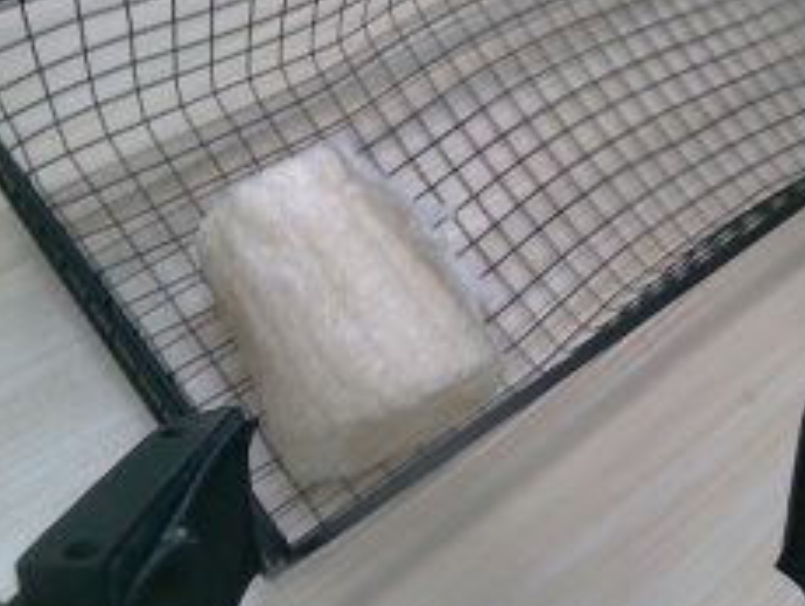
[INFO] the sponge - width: 5.9 cm
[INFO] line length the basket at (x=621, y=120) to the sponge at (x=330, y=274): 18.1 cm
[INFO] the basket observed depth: 31.3 cm
